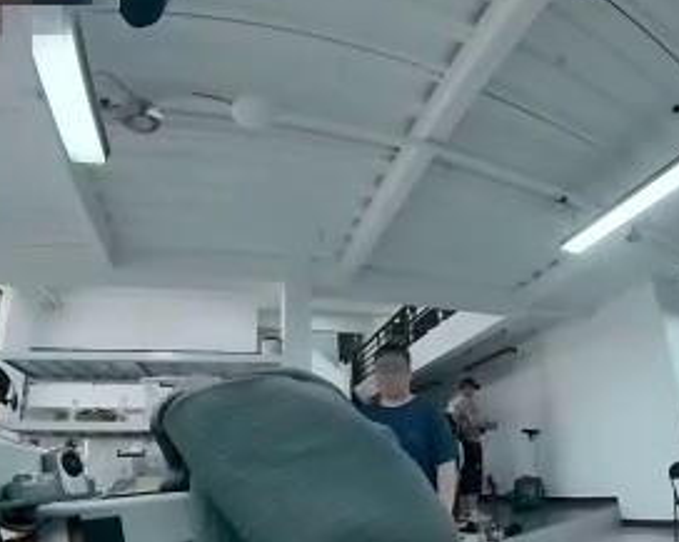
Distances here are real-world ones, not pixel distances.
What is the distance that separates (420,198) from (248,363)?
170.0cm

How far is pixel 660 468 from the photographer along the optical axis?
9.360ft

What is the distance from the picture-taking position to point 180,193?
8.825 ft

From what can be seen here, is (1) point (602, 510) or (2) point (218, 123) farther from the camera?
(1) point (602, 510)

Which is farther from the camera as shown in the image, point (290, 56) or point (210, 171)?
point (210, 171)

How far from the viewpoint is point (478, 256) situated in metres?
3.53

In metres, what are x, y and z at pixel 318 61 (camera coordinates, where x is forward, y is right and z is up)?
(1.887, -0.125, 1.048)

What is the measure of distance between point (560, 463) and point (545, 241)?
3.18 m

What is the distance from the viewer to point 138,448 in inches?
81.25

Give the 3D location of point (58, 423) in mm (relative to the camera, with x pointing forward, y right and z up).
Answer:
(2112, -1875, -867)

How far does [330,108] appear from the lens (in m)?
2.14

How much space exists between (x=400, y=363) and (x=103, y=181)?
227.5cm

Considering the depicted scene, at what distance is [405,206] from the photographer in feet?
9.55

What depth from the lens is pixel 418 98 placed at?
6.790 ft

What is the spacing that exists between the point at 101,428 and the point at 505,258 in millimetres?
3635

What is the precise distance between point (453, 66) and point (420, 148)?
465 millimetres

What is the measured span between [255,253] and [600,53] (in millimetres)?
2870

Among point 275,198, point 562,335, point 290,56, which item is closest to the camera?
point 290,56

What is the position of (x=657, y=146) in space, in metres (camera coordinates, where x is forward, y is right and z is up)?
(2.114, 2.112, 1.003)

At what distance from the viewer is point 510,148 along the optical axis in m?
2.33

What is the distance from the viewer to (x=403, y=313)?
7.18 metres

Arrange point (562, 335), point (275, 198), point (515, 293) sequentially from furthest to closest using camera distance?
point (562, 335) > point (515, 293) > point (275, 198)

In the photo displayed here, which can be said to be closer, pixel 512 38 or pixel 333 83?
pixel 512 38
